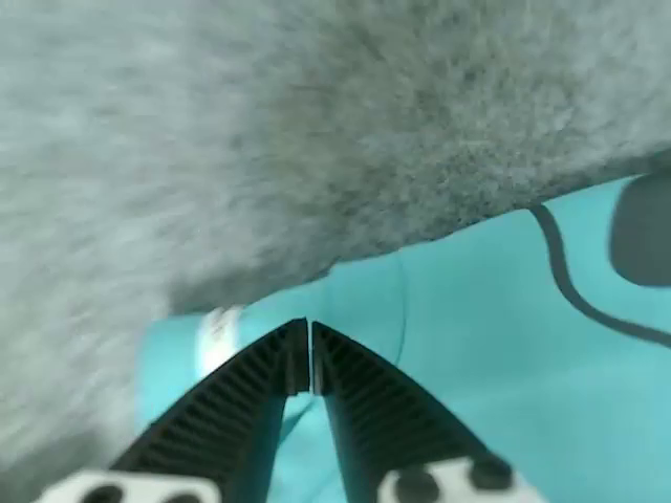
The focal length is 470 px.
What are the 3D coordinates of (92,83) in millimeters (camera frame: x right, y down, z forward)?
(-71, -50, 140)

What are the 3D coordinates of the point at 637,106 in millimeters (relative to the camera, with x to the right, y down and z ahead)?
(87, -42, 136)

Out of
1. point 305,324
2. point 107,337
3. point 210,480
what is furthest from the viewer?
point 107,337

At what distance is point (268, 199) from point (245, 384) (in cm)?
6.1

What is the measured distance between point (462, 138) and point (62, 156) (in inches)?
4.73

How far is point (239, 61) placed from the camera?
137mm

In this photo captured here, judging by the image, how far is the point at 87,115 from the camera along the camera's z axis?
0.141 metres

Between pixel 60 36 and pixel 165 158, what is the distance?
0.148ft

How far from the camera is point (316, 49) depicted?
13.6cm

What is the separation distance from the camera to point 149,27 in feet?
0.448

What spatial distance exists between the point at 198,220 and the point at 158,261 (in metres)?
0.019

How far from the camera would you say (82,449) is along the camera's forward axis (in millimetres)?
163

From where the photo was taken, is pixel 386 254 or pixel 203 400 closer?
pixel 203 400

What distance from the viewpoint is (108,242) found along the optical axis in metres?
0.148

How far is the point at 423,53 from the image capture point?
13.6 cm

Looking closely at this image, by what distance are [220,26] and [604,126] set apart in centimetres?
11.4

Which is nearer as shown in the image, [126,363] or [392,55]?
[392,55]

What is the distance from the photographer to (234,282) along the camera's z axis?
0.491 ft

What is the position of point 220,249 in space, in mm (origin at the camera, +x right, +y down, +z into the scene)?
(-35, -1, 148)

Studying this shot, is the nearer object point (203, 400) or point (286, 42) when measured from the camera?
point (203, 400)

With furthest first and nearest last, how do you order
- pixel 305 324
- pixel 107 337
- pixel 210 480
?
pixel 107 337
pixel 305 324
pixel 210 480

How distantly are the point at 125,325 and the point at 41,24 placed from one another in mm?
93

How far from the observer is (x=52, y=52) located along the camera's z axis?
0.138m
